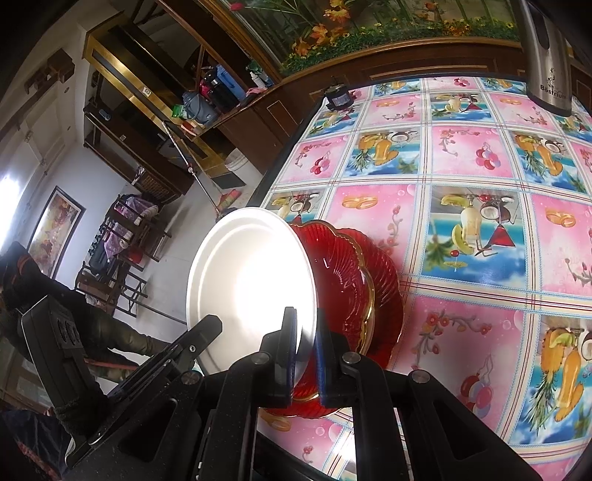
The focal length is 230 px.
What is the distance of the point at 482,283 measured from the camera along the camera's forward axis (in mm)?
170

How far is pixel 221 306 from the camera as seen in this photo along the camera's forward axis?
0.604 ft

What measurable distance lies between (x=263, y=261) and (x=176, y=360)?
9.8 centimetres

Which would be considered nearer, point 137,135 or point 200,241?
point 200,241

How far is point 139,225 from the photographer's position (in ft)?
7.676

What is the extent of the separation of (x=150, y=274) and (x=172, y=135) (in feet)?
6.075

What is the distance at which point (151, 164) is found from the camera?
2.794 m

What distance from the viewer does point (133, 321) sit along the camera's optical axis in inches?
90.95

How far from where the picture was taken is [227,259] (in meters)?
0.183

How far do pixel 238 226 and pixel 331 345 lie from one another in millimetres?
112

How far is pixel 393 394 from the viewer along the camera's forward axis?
0.065 m

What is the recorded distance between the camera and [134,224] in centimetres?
223.6

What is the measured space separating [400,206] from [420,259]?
0.258 feet

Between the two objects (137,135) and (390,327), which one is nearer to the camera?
(390,327)

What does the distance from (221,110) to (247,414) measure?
1833 millimetres

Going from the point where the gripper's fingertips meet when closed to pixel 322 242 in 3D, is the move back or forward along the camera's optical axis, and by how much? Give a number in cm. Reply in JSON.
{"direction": "forward", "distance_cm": 6.0}

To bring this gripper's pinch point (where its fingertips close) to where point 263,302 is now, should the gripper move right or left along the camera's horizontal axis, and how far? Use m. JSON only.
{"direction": "left", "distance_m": 0.031}

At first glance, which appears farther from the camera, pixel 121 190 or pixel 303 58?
pixel 121 190

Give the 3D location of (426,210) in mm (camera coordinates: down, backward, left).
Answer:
(-53, -242, -149)

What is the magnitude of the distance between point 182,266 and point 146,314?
84.7cm

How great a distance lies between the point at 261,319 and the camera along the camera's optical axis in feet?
0.561

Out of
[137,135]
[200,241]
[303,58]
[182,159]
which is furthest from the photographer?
[182,159]

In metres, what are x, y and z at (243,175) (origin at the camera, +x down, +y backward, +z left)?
(-0.715, -1.931, 0.530)

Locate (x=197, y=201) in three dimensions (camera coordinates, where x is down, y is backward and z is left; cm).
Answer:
(-70.5, -274.5, 138.5)

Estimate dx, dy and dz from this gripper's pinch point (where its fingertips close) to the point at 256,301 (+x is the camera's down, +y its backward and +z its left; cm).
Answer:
(0.1, -4.9, 3.8)

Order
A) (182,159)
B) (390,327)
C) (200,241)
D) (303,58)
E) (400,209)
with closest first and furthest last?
(390,327) → (400,209) → (303,58) → (200,241) → (182,159)

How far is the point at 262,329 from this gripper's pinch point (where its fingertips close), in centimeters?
5.4
